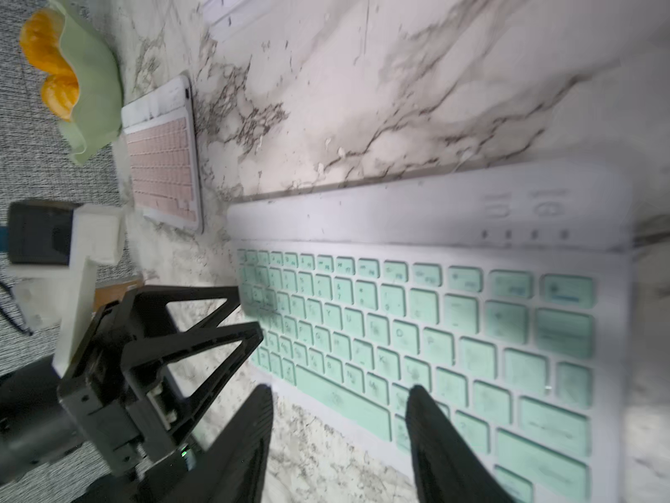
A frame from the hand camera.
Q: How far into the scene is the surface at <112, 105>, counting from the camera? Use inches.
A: about 16.9 inches
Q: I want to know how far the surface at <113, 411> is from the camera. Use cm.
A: about 15.6 centimetres
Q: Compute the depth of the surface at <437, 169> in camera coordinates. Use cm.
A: about 12.3 centimetres
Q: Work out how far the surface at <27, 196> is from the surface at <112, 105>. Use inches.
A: about 11.4 inches
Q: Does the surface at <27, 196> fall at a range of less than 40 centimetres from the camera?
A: no
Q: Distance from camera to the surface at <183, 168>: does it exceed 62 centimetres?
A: no
